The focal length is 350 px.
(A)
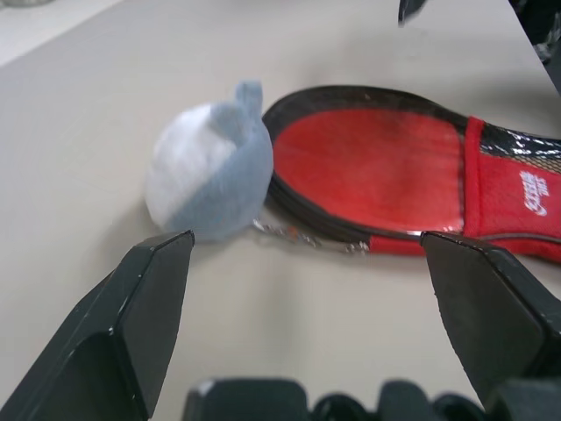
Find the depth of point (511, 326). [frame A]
2.6 inches, roughly.
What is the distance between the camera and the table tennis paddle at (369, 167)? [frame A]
The table tennis paddle at (369, 167) sits about 9.5 inches away.
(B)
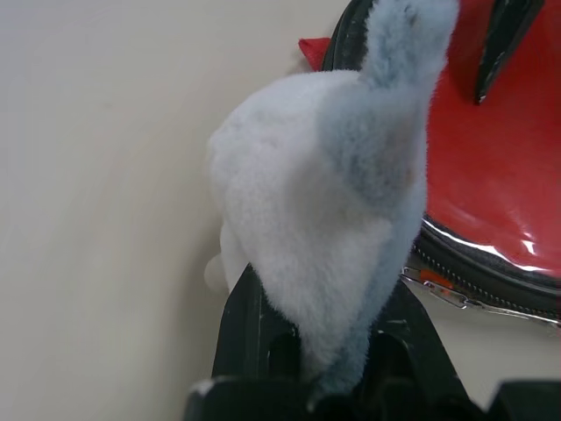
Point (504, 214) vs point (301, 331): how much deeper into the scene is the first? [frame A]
Depth difference is 1.4 inches.
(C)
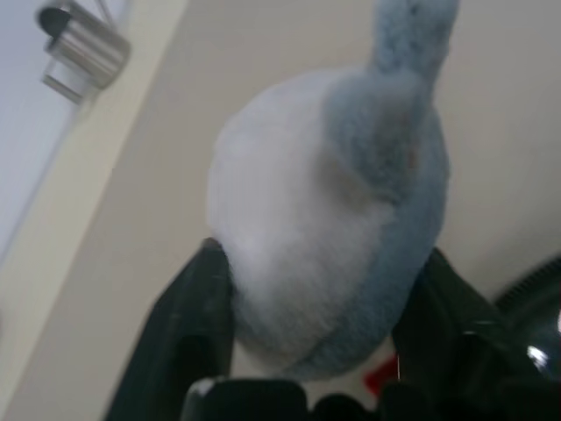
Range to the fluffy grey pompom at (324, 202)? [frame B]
Roughly 2.2 inches from the viewpoint.
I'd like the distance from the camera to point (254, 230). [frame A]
Point (254, 230) sits about 8.5 inches away.
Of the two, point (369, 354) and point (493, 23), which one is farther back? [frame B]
It would be point (493, 23).
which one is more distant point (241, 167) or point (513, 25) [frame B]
Point (513, 25), it's more distant.
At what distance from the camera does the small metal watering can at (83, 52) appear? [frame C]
Maybe 17.2 inches.
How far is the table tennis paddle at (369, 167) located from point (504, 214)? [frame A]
Around 3.4 inches, point to point.
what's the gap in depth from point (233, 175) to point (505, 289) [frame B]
Depth difference is 1.7 inches.
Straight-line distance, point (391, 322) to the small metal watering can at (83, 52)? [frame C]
Somewhere around 20.2 inches.
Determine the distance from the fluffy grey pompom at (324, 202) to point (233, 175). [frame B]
The distance is about 1.0 inches.
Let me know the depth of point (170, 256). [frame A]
Approximately 3.3 inches.
